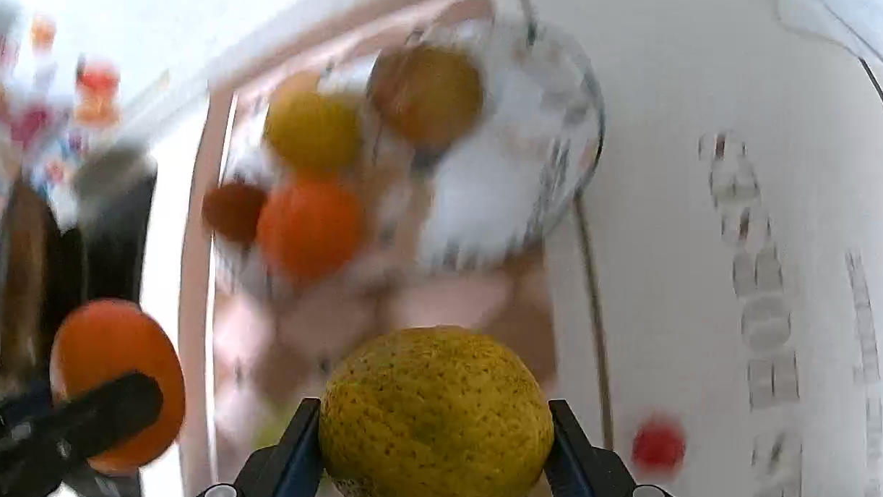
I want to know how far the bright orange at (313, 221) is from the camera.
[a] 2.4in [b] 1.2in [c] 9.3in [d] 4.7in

[c] 9.3in

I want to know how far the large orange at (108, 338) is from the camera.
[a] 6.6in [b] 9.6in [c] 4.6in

[c] 4.6in

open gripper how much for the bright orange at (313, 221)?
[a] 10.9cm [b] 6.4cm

[b] 6.4cm

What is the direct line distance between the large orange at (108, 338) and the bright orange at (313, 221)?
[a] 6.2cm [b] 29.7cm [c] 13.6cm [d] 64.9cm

[c] 13.6cm

